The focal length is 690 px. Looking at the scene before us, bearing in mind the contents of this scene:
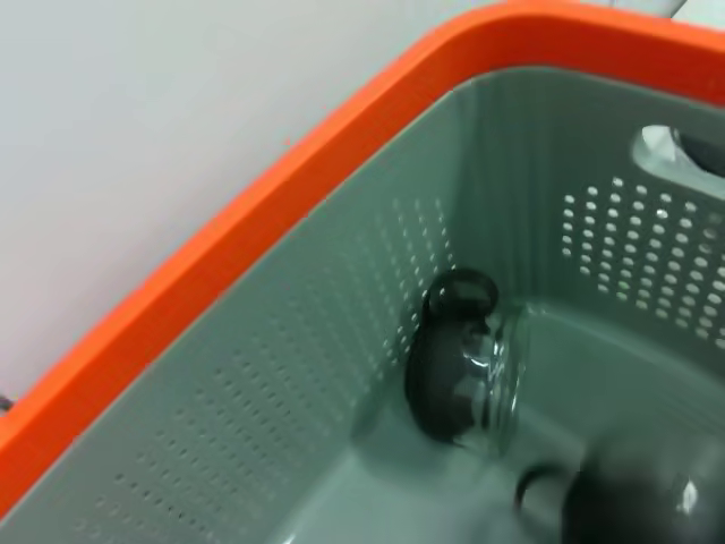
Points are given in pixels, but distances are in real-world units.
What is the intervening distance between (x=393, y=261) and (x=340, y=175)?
6.8 centimetres

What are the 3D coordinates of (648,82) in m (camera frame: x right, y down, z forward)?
(0.105, -0.069, 0.249)

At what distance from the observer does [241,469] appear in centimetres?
30.9

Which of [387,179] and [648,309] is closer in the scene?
[387,179]

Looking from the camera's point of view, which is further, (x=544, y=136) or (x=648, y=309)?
(x=648, y=309)

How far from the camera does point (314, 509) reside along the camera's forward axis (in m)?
0.37

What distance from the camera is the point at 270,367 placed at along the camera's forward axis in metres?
0.29

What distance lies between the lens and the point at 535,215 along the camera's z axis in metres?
0.33

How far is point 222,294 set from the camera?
0.801ft

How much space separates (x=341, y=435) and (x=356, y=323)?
0.08 meters

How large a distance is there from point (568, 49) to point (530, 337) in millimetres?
177

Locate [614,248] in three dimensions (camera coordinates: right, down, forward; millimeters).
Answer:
(122, -13, 327)

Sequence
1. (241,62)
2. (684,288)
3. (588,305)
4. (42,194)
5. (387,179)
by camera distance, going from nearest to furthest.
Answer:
(42,194) → (241,62) → (387,179) → (684,288) → (588,305)

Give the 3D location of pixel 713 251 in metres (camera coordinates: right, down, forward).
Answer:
(0.149, -0.011, 0.291)

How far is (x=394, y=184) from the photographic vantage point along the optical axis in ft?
0.93

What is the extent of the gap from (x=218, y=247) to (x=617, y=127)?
0.16 meters

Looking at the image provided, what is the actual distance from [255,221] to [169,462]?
102 millimetres

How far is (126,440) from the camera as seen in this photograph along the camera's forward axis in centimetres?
24.3

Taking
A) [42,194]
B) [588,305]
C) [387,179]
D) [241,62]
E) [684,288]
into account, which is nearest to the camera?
[42,194]

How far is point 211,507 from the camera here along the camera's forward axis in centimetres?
30.4

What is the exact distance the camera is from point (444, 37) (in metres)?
0.26

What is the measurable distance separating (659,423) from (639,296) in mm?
65

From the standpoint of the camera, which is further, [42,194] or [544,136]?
[544,136]
